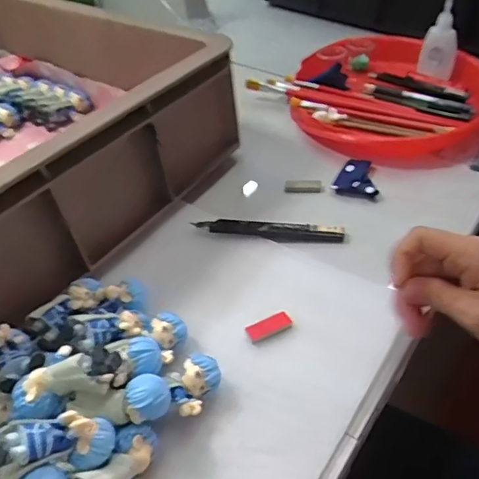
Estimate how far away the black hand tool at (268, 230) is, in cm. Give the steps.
Opposite edges: (193, 226), (345, 234)
True span across the view ≈ 13.8 cm
Span in pixels = √((345 − 193)² + (234 − 226)²) = 152 px
Focal length ≈ 510 px
Distance from the camera = focal length × true span / span in pixels = 510 × 13.8 / 152 = 46.3 cm
